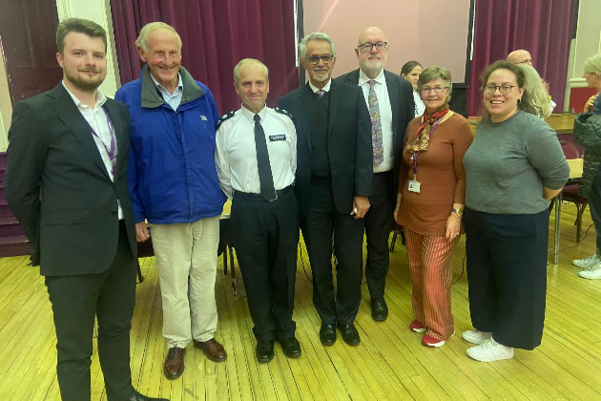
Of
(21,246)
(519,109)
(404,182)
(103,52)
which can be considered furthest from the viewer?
(21,246)

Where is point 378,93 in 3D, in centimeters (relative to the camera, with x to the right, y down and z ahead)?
(46, -64, 252)

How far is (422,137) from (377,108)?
1.16ft

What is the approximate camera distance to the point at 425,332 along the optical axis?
2.63 metres

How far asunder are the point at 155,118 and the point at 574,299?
119 inches

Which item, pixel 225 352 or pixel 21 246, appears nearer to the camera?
pixel 225 352

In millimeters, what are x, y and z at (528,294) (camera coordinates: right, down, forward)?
(1151, 475, 2150)

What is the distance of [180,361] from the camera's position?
237cm

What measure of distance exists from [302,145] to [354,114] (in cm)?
32

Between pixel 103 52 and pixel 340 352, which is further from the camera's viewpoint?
pixel 340 352

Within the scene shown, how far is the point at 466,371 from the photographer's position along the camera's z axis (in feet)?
7.45

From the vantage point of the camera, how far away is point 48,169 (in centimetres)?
156

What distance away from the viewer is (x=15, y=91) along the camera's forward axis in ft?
15.3

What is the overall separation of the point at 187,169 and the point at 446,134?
4.38ft

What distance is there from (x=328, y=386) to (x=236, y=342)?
72cm

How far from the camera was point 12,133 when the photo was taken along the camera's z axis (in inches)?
58.9

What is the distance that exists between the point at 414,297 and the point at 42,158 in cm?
216

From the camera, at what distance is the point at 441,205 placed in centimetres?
229

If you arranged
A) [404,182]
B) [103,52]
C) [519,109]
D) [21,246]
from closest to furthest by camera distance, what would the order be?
[103,52]
[519,109]
[404,182]
[21,246]

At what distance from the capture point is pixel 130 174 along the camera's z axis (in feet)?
6.77

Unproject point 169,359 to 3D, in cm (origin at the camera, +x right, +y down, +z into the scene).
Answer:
(-73, 88, 237)

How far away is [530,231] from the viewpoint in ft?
6.73

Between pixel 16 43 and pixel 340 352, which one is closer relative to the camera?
pixel 340 352
